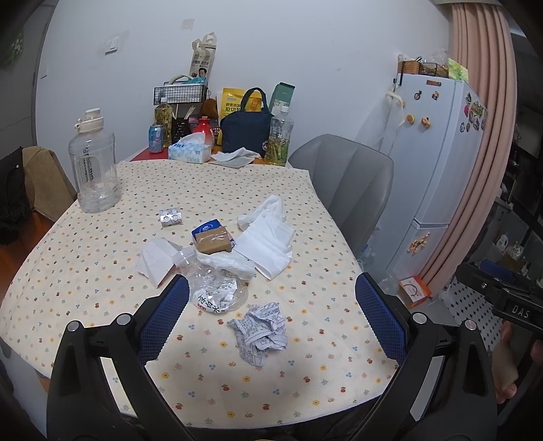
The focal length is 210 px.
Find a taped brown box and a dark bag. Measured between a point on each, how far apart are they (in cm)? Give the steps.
Taped brown box: pixel (212, 241), depth ≈ 28.3 cm
Dark bag: pixel (244, 129), depth ≈ 76.9 cm
Offset in the image plane ≈ 38.1 cm
Depth offset = 76.9 − 28.3 = 48.6 cm
Total distance = √(offset in the image plane² + depth offset²) = √(38.1² + 48.6²) = 61.8 cm
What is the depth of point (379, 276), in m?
1.086
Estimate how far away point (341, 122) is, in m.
1.147
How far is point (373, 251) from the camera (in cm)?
128.7
